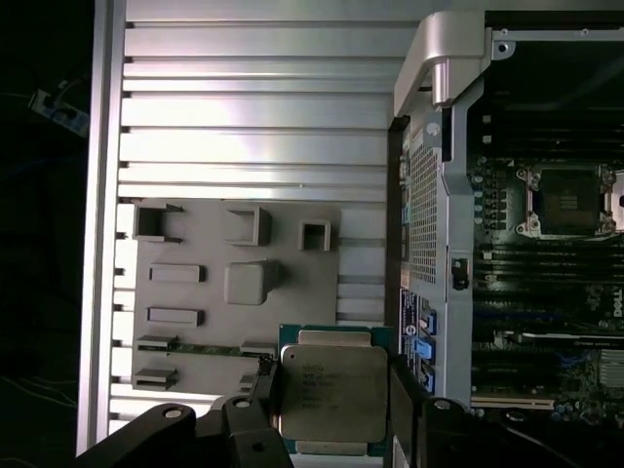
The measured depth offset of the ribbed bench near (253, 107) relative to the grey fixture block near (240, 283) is 0.151m.
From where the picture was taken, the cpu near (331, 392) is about 0.151m away.
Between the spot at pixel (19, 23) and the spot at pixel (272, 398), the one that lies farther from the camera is the spot at pixel (19, 23).
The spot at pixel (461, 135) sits 0.258m from the camera.
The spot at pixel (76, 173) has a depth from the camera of 1.274m.
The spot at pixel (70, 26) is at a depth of 1.289m.
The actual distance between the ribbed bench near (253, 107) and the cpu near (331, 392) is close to 0.348m.
